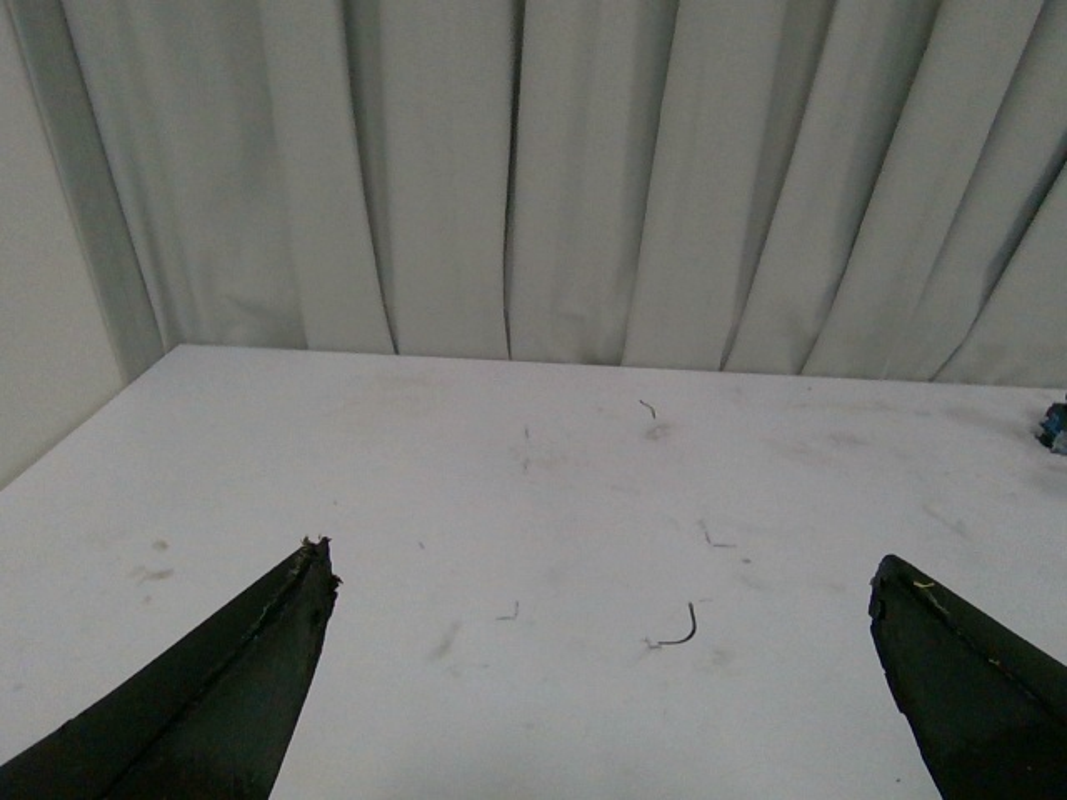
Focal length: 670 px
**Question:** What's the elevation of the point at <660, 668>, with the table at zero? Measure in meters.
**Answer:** 0.000 m

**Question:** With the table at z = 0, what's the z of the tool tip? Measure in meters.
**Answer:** 0.258 m

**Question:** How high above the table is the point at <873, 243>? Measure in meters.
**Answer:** 0.159 m

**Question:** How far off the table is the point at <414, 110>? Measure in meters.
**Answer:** 0.253 m

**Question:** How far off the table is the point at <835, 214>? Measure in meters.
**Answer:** 0.181 m

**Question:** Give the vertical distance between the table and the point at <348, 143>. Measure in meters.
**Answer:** 0.224 m

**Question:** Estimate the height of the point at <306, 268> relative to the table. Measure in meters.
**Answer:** 0.103 m

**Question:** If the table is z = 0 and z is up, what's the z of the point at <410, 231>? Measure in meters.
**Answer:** 0.145 m

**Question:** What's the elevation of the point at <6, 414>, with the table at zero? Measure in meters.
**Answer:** 0.046 m

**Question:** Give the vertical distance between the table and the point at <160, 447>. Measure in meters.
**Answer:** 0.000 m

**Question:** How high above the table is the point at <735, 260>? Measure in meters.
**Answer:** 0.134 m

